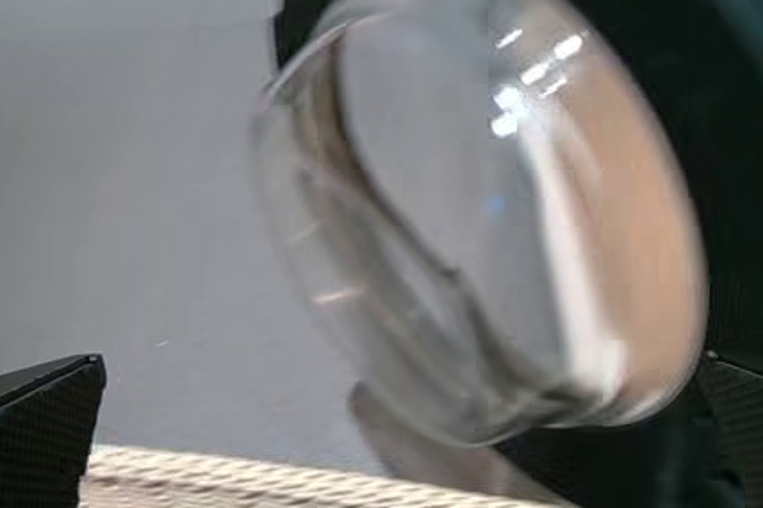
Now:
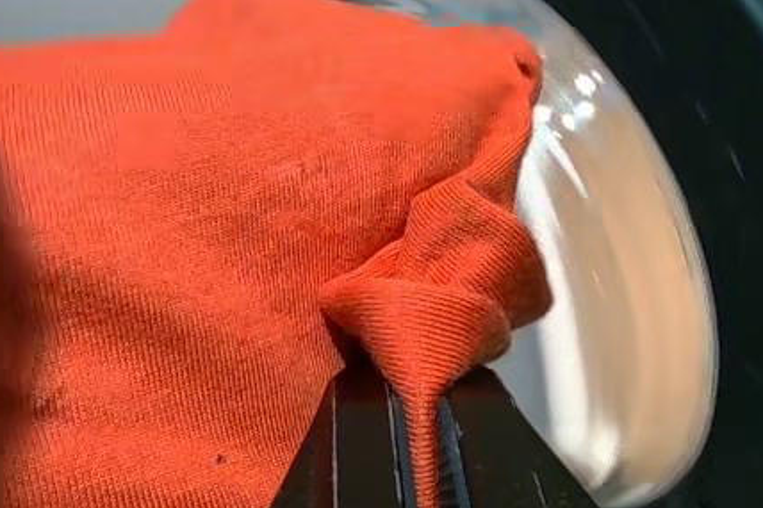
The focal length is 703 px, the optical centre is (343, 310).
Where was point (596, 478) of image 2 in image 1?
[606, 395]
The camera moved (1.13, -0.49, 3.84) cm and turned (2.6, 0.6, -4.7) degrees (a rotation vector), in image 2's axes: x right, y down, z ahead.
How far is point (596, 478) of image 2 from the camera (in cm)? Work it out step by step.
Match in image 1: (606, 395)
Lens distortion: small
With the camera's turn undone = (606, 395) rotated by (-2.6, -0.6, 4.7) degrees = (590, 448)
Disparity in y = 448 - 478 = -30 px
Pixels from centre = 448 - 310 = 138 px
Depth = (focal length * move down - pixels from centre * move ahead) / disparity = (703 * (-0.49) - 138 * 3.84) / (-30) = (-344.47 - 529.92) / (-30) = -874.39 / (-30) = 29.1 cm
